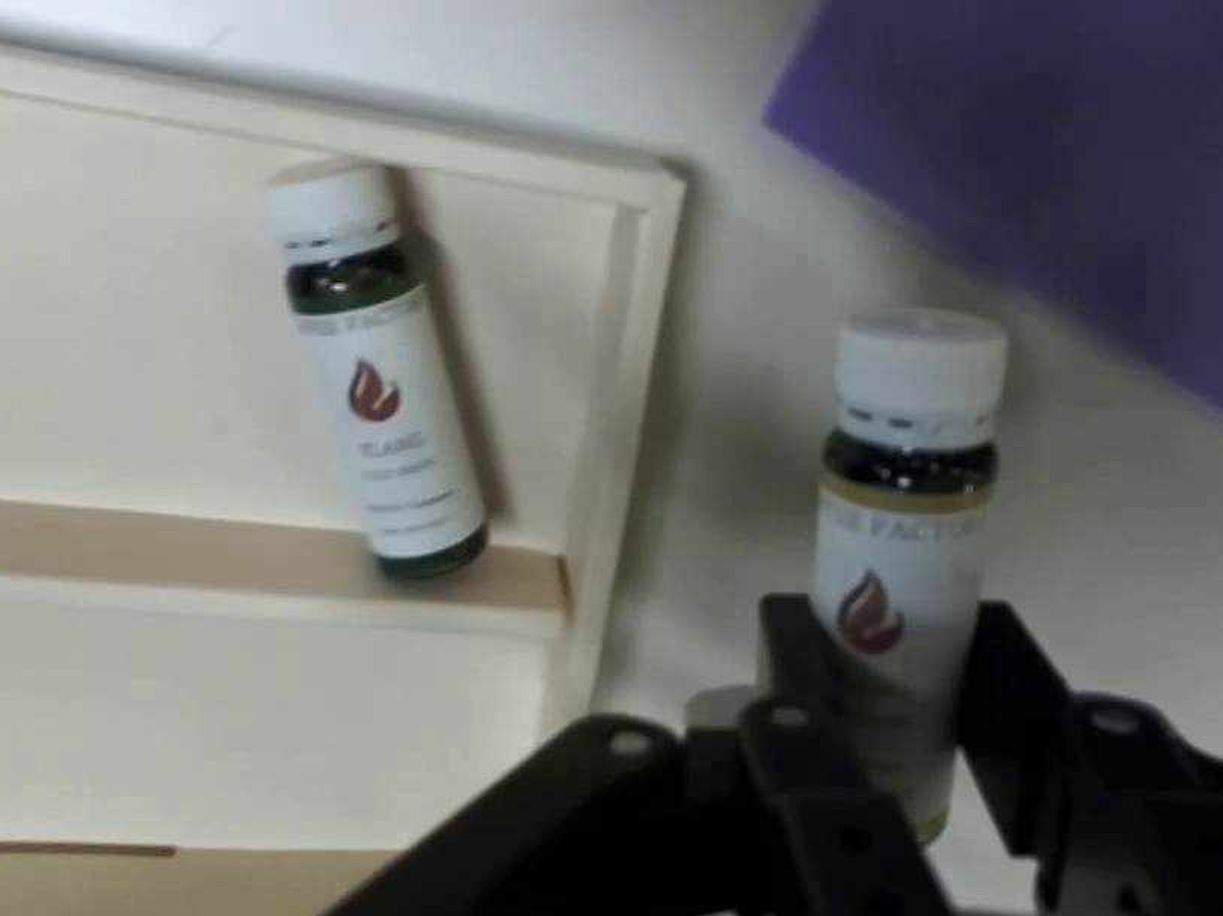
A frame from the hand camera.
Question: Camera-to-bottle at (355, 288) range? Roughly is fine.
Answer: 8 inches

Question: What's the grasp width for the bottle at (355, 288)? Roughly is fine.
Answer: 1 inch

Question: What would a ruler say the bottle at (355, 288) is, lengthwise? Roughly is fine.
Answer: 3 inches

